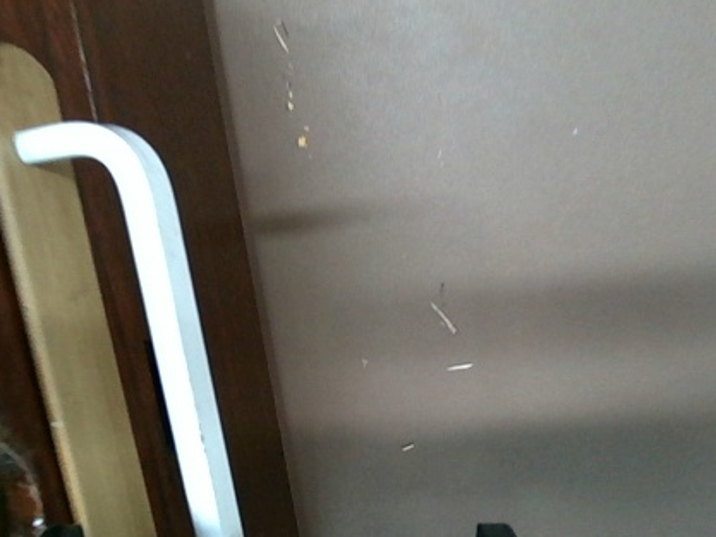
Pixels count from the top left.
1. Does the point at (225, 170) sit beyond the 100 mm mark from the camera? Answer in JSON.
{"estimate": true}
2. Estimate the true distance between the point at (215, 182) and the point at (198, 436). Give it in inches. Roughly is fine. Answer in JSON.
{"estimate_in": 6}
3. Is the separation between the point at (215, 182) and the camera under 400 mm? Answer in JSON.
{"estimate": true}
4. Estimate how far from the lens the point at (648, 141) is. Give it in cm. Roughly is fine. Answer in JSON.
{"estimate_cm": 27}
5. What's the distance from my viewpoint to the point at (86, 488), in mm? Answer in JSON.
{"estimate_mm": 154}
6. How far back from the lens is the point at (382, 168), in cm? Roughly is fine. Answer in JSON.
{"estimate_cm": 29}
